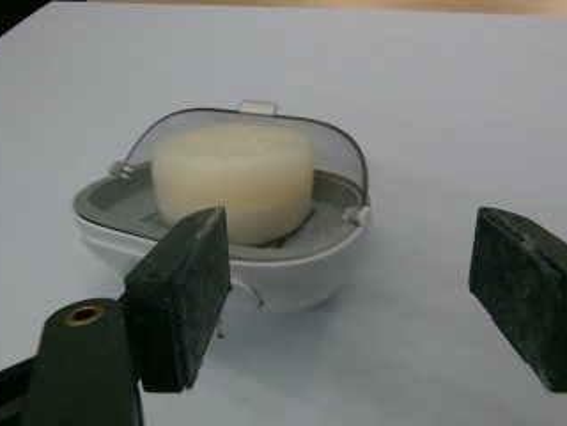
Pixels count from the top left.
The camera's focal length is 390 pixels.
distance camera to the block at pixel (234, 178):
14.5cm
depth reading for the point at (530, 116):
21.4cm
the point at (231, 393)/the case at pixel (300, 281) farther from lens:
the point at (231, 393)
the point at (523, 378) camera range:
13.8cm
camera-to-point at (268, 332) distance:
17.7cm
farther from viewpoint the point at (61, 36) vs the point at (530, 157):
the point at (61, 36)
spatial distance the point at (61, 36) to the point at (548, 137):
51.3cm
